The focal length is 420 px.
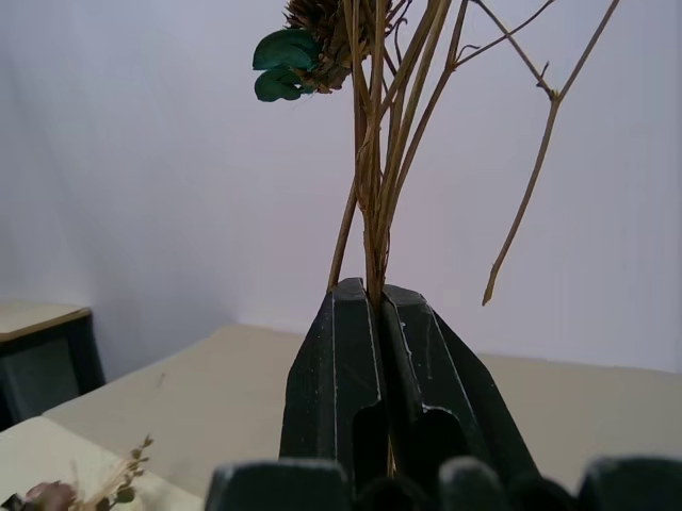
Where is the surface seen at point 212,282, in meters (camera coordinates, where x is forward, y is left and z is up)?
(0.875, 0.254, -0.059)

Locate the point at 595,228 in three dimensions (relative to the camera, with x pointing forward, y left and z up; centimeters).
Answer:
(48.8, -30.5, 3.0)

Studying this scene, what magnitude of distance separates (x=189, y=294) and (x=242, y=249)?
19.7cm

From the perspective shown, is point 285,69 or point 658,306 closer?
point 285,69

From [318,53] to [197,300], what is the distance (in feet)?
2.845

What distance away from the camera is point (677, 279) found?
45.6 centimetres

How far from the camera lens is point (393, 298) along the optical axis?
82 millimetres

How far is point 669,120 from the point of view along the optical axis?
43.3 cm

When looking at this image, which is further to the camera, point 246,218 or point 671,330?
point 246,218

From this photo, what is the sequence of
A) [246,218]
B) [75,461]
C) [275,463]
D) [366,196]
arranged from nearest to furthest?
[275,463]
[366,196]
[75,461]
[246,218]

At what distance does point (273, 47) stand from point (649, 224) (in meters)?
0.508

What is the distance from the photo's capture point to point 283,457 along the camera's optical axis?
5.8cm

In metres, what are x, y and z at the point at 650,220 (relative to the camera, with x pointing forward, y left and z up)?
(0.459, -0.349, 0.037)

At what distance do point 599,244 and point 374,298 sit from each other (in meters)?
0.503

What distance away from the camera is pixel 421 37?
9.8cm

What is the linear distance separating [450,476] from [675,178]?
1.754ft

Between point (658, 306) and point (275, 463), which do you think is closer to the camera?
point (275, 463)

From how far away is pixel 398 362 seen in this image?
0.068 m

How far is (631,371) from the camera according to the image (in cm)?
51.6

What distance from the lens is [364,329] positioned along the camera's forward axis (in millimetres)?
71

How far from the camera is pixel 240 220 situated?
805 millimetres

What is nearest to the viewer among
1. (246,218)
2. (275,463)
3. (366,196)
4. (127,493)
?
(275,463)
